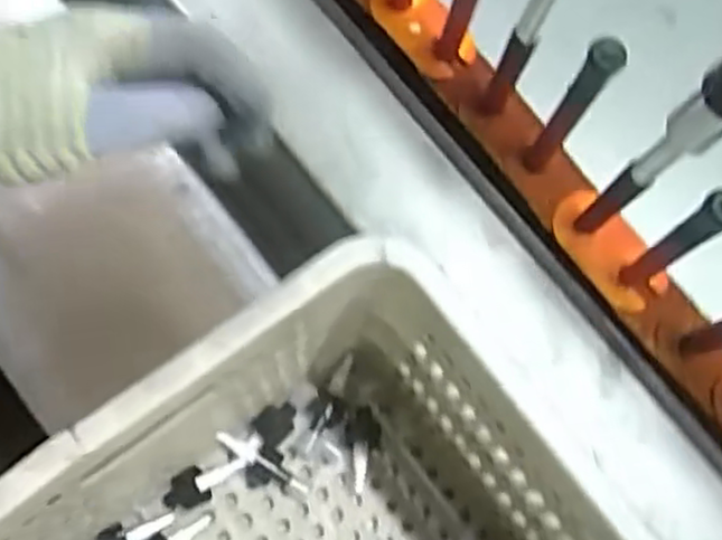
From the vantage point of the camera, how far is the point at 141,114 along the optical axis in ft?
1.12

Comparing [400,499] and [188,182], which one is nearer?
[400,499]

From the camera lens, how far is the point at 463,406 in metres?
0.51

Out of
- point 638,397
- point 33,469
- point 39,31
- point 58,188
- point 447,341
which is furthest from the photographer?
point 58,188

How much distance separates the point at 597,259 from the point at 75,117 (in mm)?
341

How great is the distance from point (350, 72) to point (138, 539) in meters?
0.39

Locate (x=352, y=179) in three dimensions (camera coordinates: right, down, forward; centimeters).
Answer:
(-0.6, -6.4, 56.4)

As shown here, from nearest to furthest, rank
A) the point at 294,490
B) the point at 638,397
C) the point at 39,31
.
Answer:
1. the point at 39,31
2. the point at 638,397
3. the point at 294,490

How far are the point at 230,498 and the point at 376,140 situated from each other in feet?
1.04

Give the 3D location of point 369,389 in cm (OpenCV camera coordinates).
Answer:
(0.8, 10.3, 69.1)

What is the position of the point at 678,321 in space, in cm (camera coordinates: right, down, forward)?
(20.6, 3.3, 51.8)

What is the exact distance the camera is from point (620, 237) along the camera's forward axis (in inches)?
20.54

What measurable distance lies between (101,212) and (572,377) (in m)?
0.44

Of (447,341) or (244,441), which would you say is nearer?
(447,341)

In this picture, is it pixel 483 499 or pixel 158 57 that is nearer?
pixel 158 57

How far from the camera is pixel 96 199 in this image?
0.73 m

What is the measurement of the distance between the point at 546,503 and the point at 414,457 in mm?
198

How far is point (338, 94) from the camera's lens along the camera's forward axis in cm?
57.2

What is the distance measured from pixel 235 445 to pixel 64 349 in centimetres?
19.1

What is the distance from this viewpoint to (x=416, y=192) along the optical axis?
55.7 centimetres

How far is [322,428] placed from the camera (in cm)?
65.4

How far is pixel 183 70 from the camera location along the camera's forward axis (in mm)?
343

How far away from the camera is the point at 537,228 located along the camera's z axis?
1.789ft
